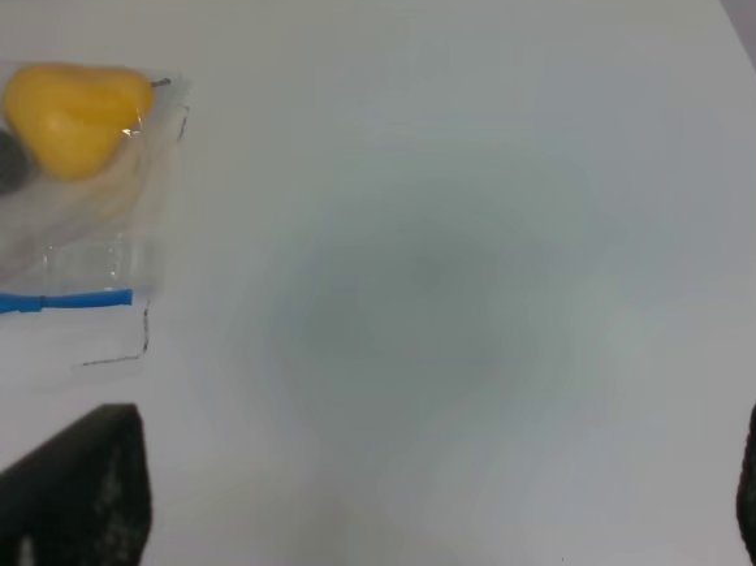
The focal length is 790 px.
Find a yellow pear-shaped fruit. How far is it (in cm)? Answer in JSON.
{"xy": [70, 113], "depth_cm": 52.3}
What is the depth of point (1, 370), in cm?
44.8
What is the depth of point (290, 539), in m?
0.382
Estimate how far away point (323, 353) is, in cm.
45.0
